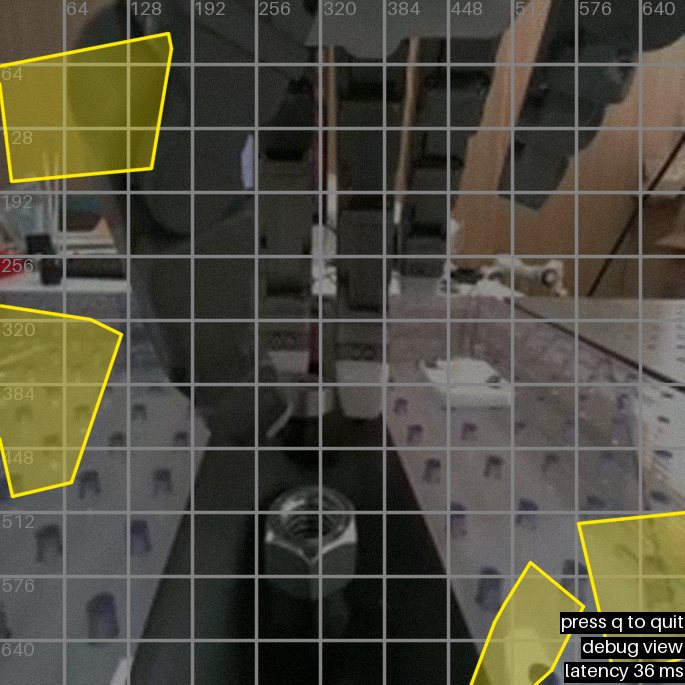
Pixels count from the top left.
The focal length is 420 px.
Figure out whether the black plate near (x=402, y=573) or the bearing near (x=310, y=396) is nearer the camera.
the black plate
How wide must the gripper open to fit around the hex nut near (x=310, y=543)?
0.7 in
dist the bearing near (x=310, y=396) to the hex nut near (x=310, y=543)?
2.6 in
